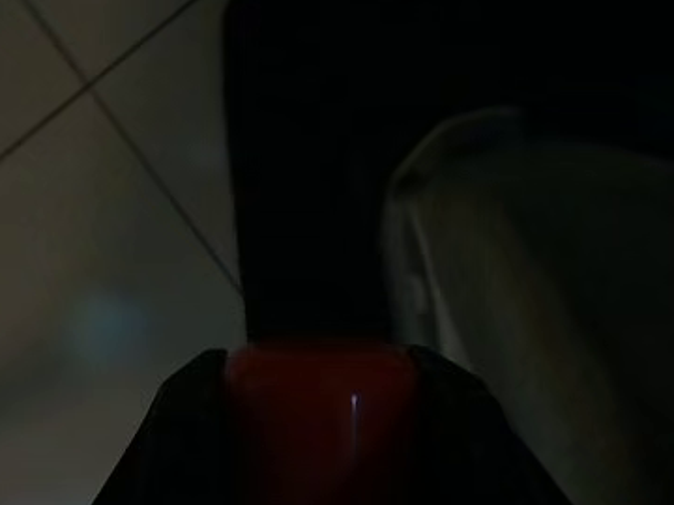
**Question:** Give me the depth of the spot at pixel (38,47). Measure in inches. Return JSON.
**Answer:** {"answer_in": 25.5}

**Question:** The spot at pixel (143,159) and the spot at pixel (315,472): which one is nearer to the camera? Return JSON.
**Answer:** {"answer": "spot at pixel (315,472)"}

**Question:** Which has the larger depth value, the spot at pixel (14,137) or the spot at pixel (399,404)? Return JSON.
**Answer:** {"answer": "spot at pixel (14,137)"}

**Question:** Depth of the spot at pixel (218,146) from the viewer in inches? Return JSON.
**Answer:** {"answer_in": 25.6}

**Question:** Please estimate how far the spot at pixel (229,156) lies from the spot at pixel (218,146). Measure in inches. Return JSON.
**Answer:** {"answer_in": 0.5}

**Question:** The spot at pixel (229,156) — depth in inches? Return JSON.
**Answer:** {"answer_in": 25.4}

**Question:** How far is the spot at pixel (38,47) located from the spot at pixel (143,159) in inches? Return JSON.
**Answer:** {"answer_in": 5.2}

